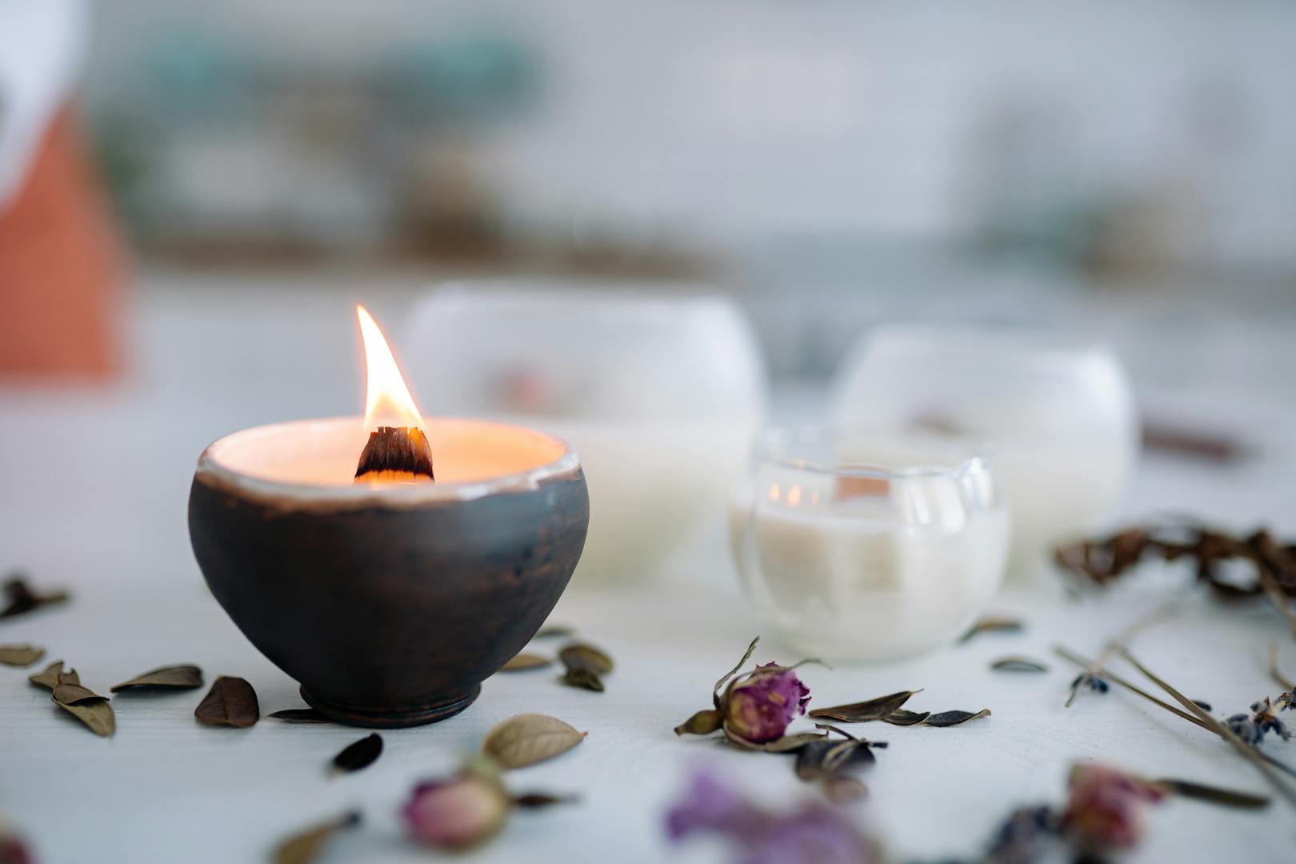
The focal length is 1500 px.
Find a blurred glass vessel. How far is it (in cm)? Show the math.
Pixel: (606, 397)
Opposite edges: (430, 295), (740, 472)
Span in pixels = √((740 − 430)² + (472 − 295)²) = 357 px
Real span ≈ 10.5 cm
Depth = focal length × real span / span in pixels = 1500 × 10.5 / 357 = 44.1 cm
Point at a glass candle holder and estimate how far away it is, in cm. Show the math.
Pixel: (1011, 412)
Opposite edges: (858, 345), (1130, 474)
Span in pixels = √((1130 − 858)² + (474 − 345)²) = 301 px
Real span ≈ 9.2 cm
Depth = focal length × real span / span in pixels = 1500 × 9.2 / 301 = 45.8 cm
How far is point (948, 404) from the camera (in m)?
0.457
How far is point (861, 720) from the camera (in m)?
0.336
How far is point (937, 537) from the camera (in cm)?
36.3
